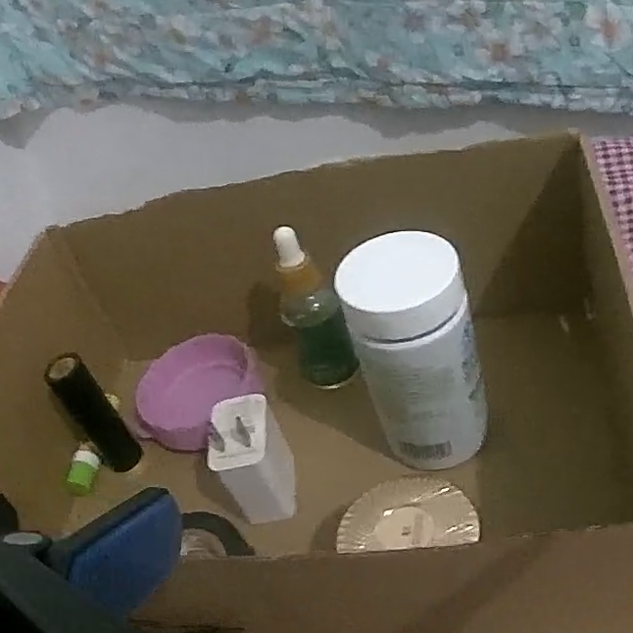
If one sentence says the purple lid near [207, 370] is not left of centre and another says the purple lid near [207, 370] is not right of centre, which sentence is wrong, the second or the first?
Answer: the first
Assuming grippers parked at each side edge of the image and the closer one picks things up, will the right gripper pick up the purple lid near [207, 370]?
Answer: no
